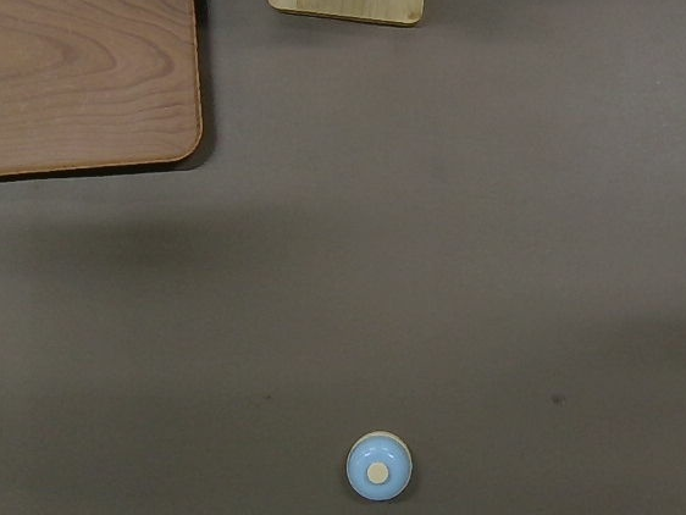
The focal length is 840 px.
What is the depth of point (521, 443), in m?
0.837
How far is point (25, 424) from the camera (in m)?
0.821
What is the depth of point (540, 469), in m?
0.834
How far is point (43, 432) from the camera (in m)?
0.823
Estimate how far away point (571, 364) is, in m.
0.841
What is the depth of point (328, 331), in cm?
84.1
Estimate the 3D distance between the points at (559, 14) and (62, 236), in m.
0.559
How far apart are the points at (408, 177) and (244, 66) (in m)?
0.207
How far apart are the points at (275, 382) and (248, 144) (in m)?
0.242
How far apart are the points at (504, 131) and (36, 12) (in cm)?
49.9
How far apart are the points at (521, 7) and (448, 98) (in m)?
0.124
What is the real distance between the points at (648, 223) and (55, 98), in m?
0.617
